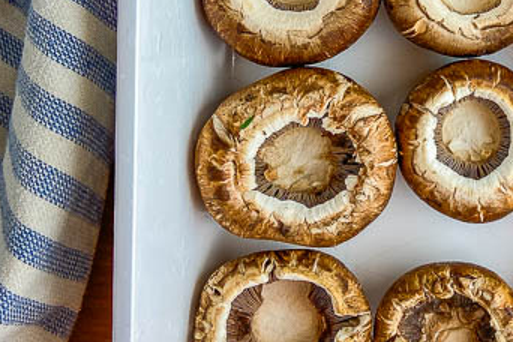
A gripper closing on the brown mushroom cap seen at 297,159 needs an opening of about 7 cm.
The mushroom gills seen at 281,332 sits 52 cm from the camera.
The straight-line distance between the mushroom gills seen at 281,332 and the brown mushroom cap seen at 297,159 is 6 cm.
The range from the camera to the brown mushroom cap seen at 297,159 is 52 cm.
